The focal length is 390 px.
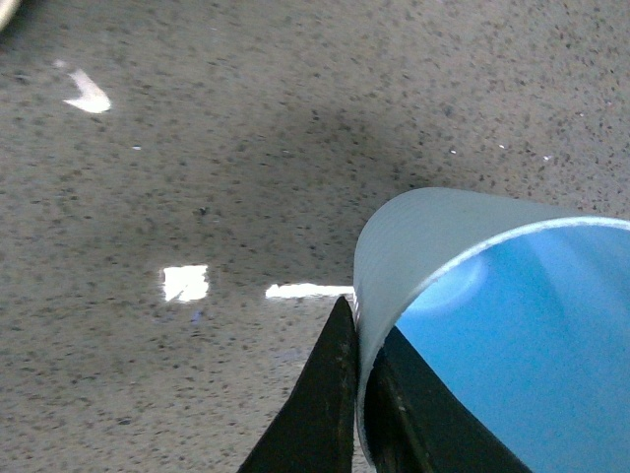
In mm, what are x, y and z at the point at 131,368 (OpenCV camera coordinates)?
(-77, 53, 164)

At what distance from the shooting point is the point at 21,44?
14.1 centimetres

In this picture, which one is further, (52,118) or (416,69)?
(416,69)

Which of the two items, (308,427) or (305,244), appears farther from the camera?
(305,244)

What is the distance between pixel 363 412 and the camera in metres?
0.081

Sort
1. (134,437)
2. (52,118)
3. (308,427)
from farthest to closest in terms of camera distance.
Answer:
(134,437) > (52,118) > (308,427)

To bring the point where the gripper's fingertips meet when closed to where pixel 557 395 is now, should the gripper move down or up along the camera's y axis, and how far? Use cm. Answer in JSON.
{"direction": "down", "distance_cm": 2.8}

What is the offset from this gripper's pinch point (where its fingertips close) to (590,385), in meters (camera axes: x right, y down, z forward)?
(0.069, 0.023, 0.010)

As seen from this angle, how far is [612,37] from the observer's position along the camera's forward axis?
0.184 m

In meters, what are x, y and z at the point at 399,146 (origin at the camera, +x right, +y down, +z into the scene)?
(0.037, -0.042, 0.172)

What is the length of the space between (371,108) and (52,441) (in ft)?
0.635

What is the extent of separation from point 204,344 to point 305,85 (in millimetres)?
117

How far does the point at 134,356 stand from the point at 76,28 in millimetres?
129

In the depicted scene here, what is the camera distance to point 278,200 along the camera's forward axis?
166mm

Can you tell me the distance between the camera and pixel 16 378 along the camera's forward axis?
156 mm

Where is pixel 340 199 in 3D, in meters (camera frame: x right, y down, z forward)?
(0.011, -0.018, 0.171)

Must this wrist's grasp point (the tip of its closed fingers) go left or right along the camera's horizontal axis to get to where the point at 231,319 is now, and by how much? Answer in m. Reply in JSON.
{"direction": "left", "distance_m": 0.046}

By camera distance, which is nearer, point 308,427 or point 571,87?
point 308,427

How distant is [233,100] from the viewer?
0.515ft

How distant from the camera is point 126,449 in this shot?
0.552ft

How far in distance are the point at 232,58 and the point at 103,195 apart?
74 millimetres

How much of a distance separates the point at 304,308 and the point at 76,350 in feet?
0.313

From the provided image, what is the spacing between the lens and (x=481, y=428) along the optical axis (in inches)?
2.46

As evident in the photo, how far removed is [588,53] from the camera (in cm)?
18.2

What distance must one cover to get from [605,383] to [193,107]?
0.165m

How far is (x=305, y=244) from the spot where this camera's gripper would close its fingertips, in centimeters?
7.2

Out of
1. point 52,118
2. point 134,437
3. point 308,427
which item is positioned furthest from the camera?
point 134,437
